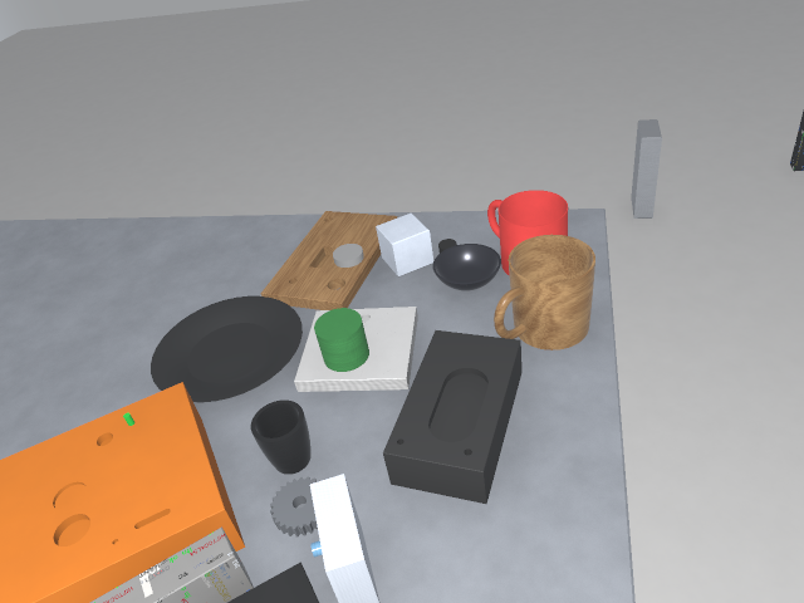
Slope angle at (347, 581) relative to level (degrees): 90
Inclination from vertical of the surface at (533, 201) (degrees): 0
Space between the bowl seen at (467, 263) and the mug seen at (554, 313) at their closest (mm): 45
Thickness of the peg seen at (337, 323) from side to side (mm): 49
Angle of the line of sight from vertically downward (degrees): 51
